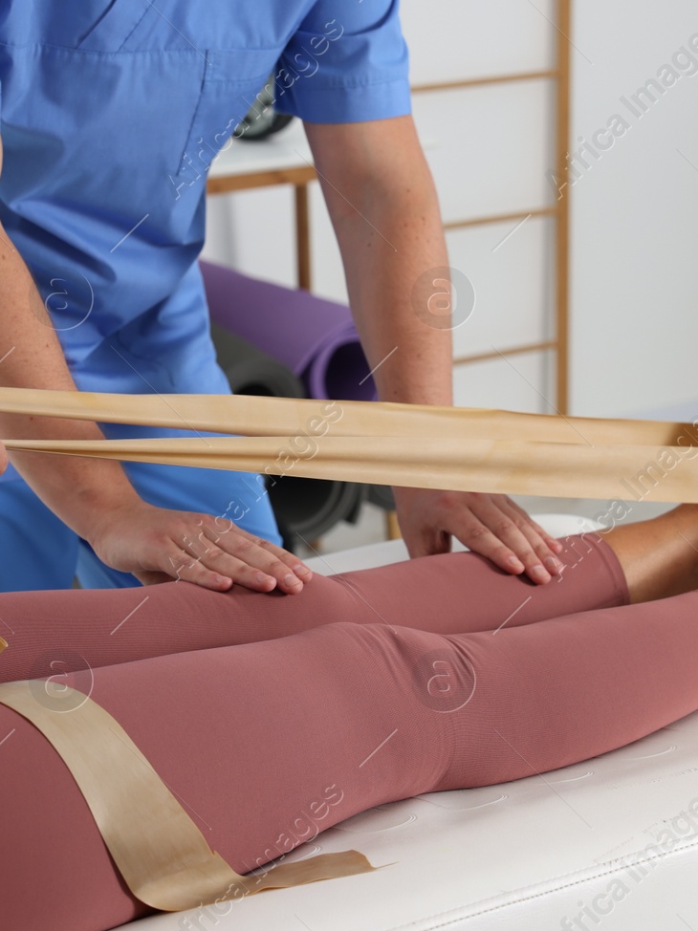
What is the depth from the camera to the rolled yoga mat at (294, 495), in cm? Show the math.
Edge pixels: (213, 323), (296, 553)
Physical span across the line of sight ≈ 42.5 cm
Apparent span = sqrt((296 - 213)^2 + (553 - 323)^2) = 245 px
Focal length ≈ 1450 px
Depth = focal length * physical span / apparent span = 1450 * 42.5 / 245 = 251.5 cm
